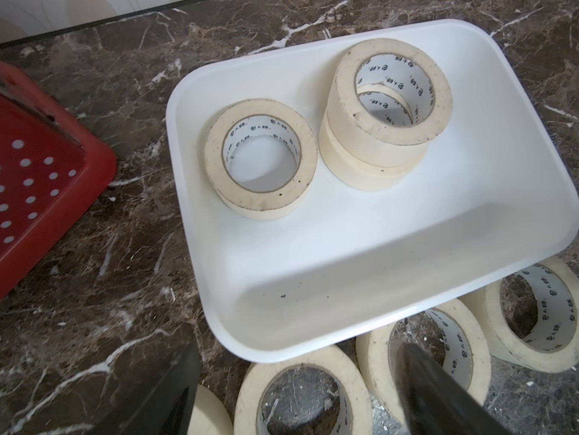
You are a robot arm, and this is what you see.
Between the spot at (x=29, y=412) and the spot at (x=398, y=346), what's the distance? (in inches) 13.7 inches.
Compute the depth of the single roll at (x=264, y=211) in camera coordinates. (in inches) 9.3 inches.
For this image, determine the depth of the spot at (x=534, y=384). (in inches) 9.8 inches.
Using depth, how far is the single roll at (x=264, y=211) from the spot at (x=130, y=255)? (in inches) 5.9 inches.
